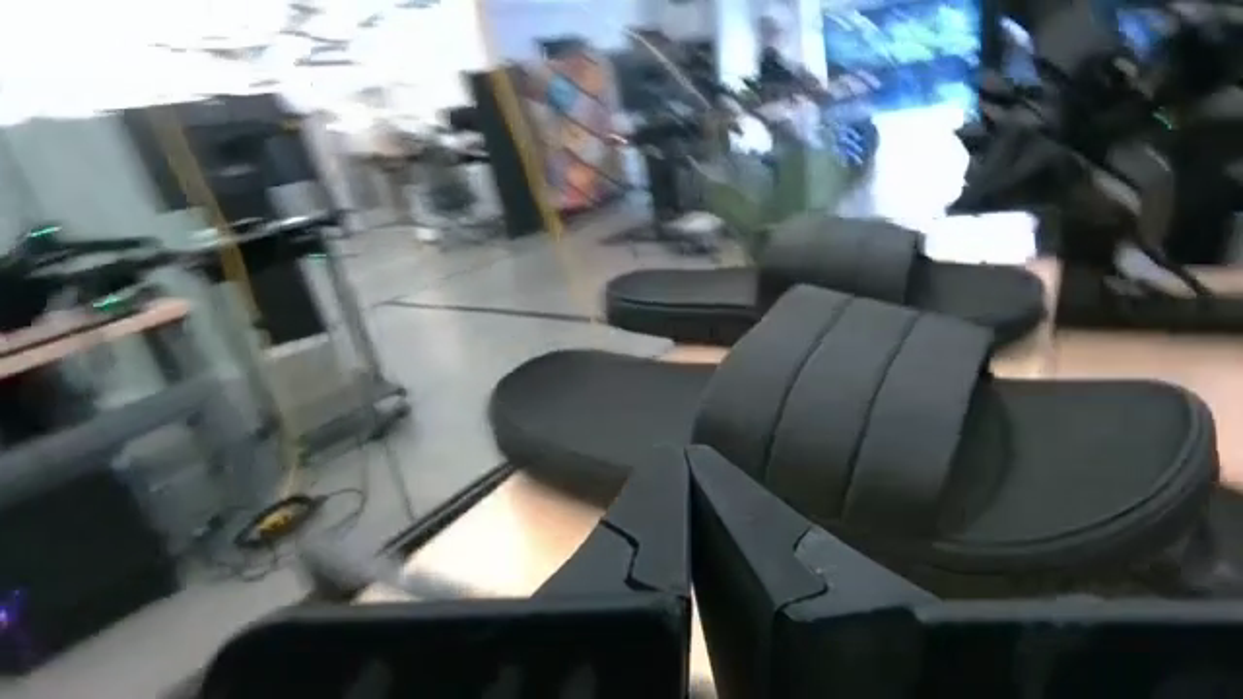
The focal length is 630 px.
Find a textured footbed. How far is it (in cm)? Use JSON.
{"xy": [1084, 453], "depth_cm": 18.4}
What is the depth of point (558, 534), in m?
0.249
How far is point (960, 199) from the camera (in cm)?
47.5
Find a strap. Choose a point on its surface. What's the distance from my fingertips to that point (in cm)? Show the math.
Where the fingertips would meet: pixel (684, 465), depth ≈ 11.0 cm
Strap: pixel (851, 255), depth ≈ 32.6 cm
Forward = object depth − fingertip depth = 32.6 − 11.0 = 21.6 cm
Right of the fingertips ≈ 10.7 cm
Down from the fingertips ≈ -7.1 cm
Straight-line distance = √(forward² + right² + down²) = √(21.6² + 10.7² + (-7.1)²) = 25.1 cm
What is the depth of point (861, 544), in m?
0.180
